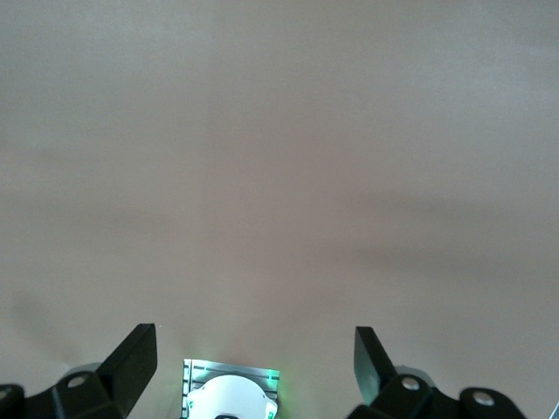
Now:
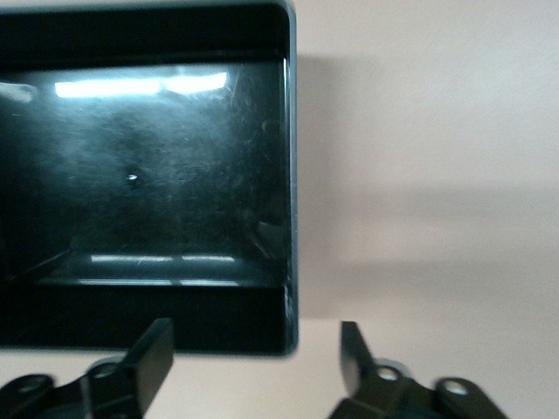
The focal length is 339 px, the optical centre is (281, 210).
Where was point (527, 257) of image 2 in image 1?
[423, 179]
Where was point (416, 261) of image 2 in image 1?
[360, 173]
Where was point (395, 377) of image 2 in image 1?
on the gripper
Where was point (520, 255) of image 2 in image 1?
[419, 177]
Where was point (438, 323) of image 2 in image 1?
[368, 214]
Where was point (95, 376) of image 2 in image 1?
on the gripper
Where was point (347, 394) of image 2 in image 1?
on the gripper
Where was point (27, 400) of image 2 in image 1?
on the gripper
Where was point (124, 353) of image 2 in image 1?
on the gripper
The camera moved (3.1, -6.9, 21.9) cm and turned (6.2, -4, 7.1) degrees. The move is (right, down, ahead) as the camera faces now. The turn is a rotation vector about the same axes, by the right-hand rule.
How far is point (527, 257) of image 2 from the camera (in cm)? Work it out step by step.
Same point in image 1: (423, 179)
Lens distortion: small
With the camera's turn undone = (423, 179) rotated by (-6.2, 4, -7.1) degrees = (448, 196)
Parallax in x = 448 - 527 = -79 px
Pixels from centre = 448 - 281 = 167 px
Depth = (focal length × move right - pixels from centre × move ahead) / parallax = (339 × 3.1 - 167 × 21.9) / (-79) = (1050.9 - 3657.3) / (-79) = -2606.4 / (-79) = 33.0 cm
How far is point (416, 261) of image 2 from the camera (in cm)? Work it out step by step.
Same point in image 1: (360, 173)
Lens distortion: small
With the camera's turn undone = (360, 173) rotated by (-6.2, 4, -7.1) degrees = (382, 198)
Parallax in y = 198 - 261 = -63 px
Pixels from centre = 198 - 210 = -12 px
Depth = (focal length × move down - pixels from centre × move ahead) / parallax = (339 × (-6.9) - (-12) × 21.9) / (-63) = (-2339.1 - (-262.8)) / (-63) = -2076.3 / (-63) = 33.0 cm
